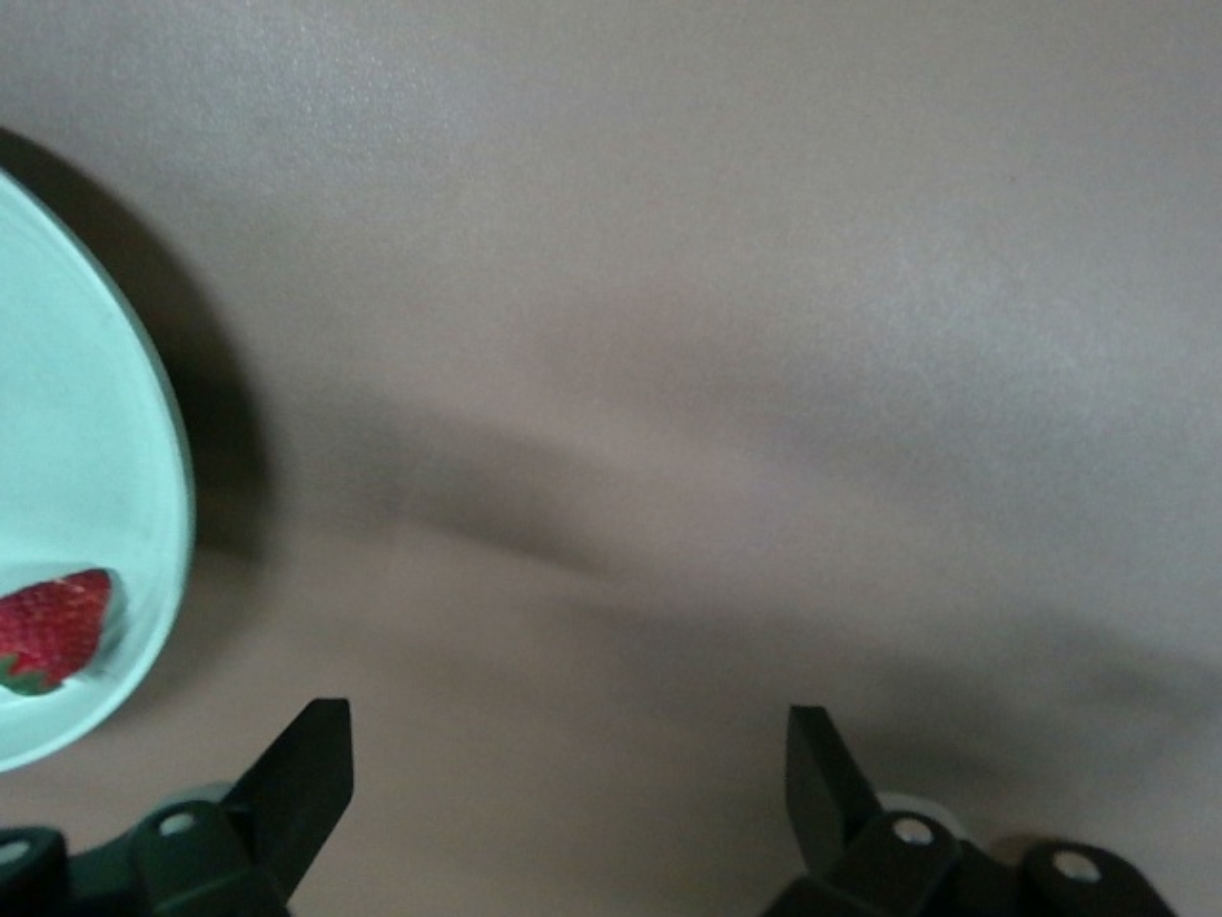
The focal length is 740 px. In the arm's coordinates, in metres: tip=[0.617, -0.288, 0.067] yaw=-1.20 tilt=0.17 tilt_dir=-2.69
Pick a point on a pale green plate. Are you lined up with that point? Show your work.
Pale green plate: at (96, 469)
Going straight down, the gripper lands at: (580, 607)
Error right in the picture ≈ -0.139 m
Error up in the picture ≈ 0.050 m
Picture right, in the arm's axes = (cos(yaw), sin(yaw)) = (cos(-1.20), sin(-1.20)) = (0.362, -0.932)
Picture up, in the arm's axes = (-sin(yaw), cos(yaw)) = (0.932, 0.362)
Move = error right × picture right + error up × picture up = -0.139 × (0.362, -0.932) + 0.050 × (0.932, 0.362) = (-0.004, 0.148) m
New position = tip + move = (0.617, -0.288) + (-0.004, 0.148) = (0.613, -0.140) m
Distance to move = √((-0.004)² + 0.148²) = 0.148 m
Lined up (within 0.02 m)? 0.148 ≥ 0.02, so no
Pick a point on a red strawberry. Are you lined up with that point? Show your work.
Red strawberry: at (48, 619)
Going straight down, the gripper lands at: (580, 607)
Error right in the picture ≈ -0.151 m
Error up in the picture ≈ 0.009 m
Picture right, in the arm's axes = (cos(yaw), sin(yaw)) = (cos(-1.20), sin(-1.20)) = (0.362, -0.932)
Picture up, in the arm's axes = (-sin(yaw), cos(yaw)) = (0.932, 0.362)
Move = error right × picture right + error up × picture up = -0.151 × (0.362, -0.932) + 0.009 × (0.932, 0.362) = (-0.046, 0.144) m
New position = tip + move = (0.617, -0.288) + (-0.046, 0.144) = (0.571, -0.144) m
Distance to move = √((-0.046)² + 0.144²) = 0.151 m
Lined up (within 0.02 m)? 0.151 ≥ 0.02, so no
